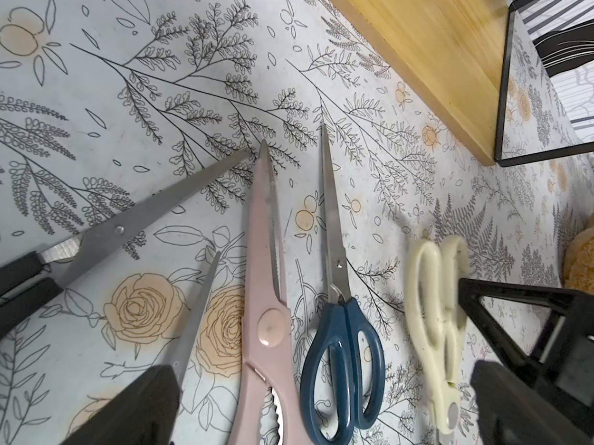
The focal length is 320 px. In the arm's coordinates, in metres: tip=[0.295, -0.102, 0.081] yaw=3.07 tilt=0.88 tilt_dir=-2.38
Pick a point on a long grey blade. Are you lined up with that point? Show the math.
Long grey blade: at (108, 235)
Spot straight below the gripper: (219, 328)
Gap right in the image ≈ -0.048 m
Gap up in the image ≈ 0.040 m
Image right, in the arm's axes = (cos(yaw), sin(yaw)) = (cos(3.07), sin(3.07)) = (-0.997, 0.072)
Image up, in the arm's axes = (-sin(yaw), cos(yaw)) = (-0.072, -0.997)
Move = gap right · image right + gap up · image up = -0.048 · (-0.997, 0.072) + 0.040 · (-0.072, -0.997) = (0.045, -0.043) m
Target = tip + move = (0.295, -0.102) + (0.045, -0.043) = (0.340, -0.145) m
Distance to move = √(0.045² + (-0.043)²) = 0.062 m
Lined up (within 0.02 m)? 0.062 ≥ 0.02, so no
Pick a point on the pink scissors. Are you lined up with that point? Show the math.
Pink scissors: at (266, 354)
Spot straight below the gripper: (219, 328)
Gap right in the image ≈ 0.020 m
Gap up in the image ≈ -0.013 m
Image right, in the arm's axes = (cos(yaw), sin(yaw)) = (cos(3.07), sin(3.07)) = (-0.997, 0.072)
Image up, in the arm's axes = (-sin(yaw), cos(yaw)) = (-0.072, -0.997)
Move = gap right · image right + gap up · image up = 0.020 · (-0.997, 0.072) + (-0.013) · (-0.072, -0.997) = (-0.019, 0.014) m
Target = tip + move = (0.295, -0.102) + (-0.019, 0.014) = (0.276, -0.088) m
Distance to move = √((-0.019)² + 0.014²) = 0.024 m
Lined up (within 0.02 m)? 0.024 ≥ 0.02, so no
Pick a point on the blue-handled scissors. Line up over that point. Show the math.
Blue-handled scissors: at (342, 322)
Spot straight below the gripper: (219, 328)
Gap right in the image ≈ 0.067 m
Gap up in the image ≈ -0.005 m
Image right, in the arm's axes = (cos(yaw), sin(yaw)) = (cos(3.07), sin(3.07)) = (-0.997, 0.072)
Image up, in the arm's axes = (-sin(yaw), cos(yaw)) = (-0.072, -0.997)
Move = gap right · image right + gap up · image up = 0.067 · (-0.997, 0.072) + (-0.005) · (-0.072, -0.997) = (-0.066, 0.010) m
Target = tip + move = (0.295, -0.102) + (-0.066, 0.010) = (0.229, -0.092) m
Distance to move = √((-0.066)² + 0.010²) = 0.067 m
Lined up to begin with (within 0.02 m)? 0.067 ≥ 0.02, so no
